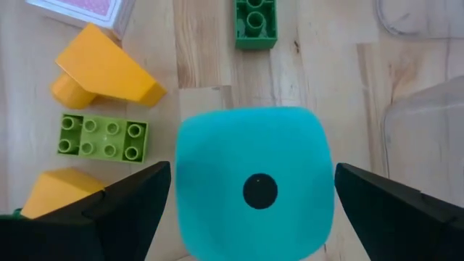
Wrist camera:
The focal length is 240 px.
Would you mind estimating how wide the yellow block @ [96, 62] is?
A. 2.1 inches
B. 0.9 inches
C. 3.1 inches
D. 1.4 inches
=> D
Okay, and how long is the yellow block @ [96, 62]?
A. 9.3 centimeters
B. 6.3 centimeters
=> B
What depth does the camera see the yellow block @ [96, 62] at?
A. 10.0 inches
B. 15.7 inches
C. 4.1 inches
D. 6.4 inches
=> D
